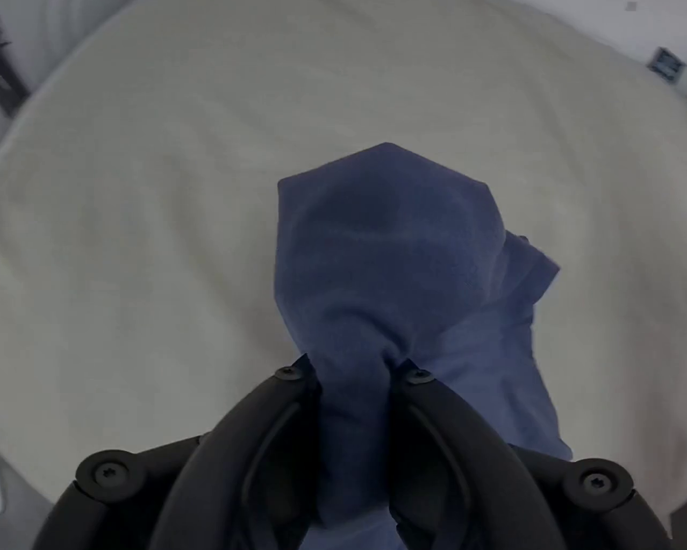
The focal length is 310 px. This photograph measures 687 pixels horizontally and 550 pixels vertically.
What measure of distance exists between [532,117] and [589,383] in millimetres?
313

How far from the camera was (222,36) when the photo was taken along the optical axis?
0.314 meters

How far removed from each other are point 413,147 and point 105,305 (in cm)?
30.1

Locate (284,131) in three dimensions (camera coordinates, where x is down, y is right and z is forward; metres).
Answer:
(-0.131, -0.057, 0.259)

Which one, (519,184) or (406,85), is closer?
(519,184)

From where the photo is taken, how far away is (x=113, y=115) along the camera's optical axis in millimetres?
258

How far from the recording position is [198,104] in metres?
0.266

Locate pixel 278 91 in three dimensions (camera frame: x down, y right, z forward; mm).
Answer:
(-190, -71, 277)

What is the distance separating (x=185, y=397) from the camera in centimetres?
18.6

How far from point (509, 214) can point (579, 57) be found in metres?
0.585

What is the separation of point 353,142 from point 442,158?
0.279 ft

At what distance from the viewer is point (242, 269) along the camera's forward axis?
218 millimetres

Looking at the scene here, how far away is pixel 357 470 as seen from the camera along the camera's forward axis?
0.292ft

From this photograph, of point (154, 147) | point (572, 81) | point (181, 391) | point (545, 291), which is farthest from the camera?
point (572, 81)

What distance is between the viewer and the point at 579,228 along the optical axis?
0.249 metres

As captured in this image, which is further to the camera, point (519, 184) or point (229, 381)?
point (519, 184)

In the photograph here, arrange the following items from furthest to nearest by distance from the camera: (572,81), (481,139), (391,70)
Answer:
(572,81) > (391,70) > (481,139)

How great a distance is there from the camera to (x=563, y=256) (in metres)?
0.238

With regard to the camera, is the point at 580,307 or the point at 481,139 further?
the point at 481,139

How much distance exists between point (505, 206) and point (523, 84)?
246 millimetres

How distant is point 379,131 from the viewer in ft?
0.873

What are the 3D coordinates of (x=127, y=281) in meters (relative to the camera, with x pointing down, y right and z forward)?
(0.012, -0.171, 0.206)

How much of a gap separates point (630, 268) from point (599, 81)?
457mm
